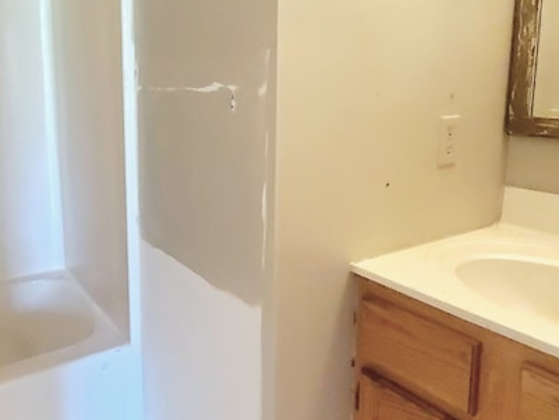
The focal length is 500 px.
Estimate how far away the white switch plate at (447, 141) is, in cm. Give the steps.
Edge pixels: (449, 114), (447, 168)
True span ≈ 12.3 cm
Span in pixels = sqrt((449 - 447)^2 + (168 - 114)^2) = 54 px
Depth = focal length * true span / span in pixels = 500 * 12.3 / 54 = 113.9 cm
